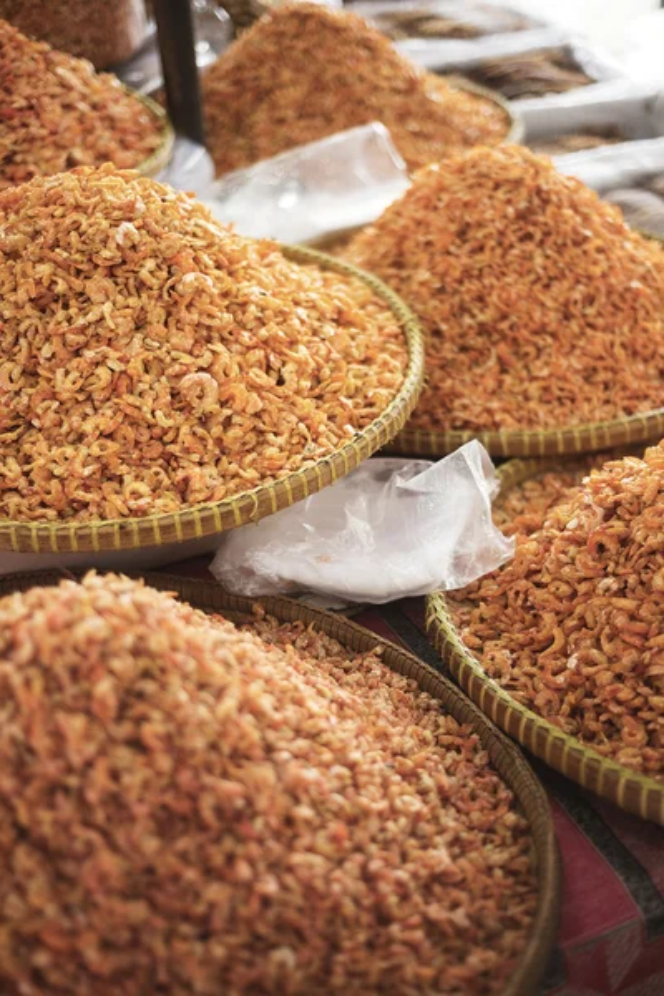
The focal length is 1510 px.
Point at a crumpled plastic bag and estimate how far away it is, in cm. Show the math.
Pixel: (374, 535)
Endpoints: (214, 571), (490, 508)
Span in pixels = √((490 − 214)² + (571 − 508)²) = 283 px
Physical span ≈ 24.0 cm
Distance = focal length × physical span / span in pixels = 1510 × 24.0 / 283 = 128.1 cm
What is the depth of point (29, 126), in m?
1.45
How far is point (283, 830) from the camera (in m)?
0.99
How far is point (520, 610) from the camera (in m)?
1.20
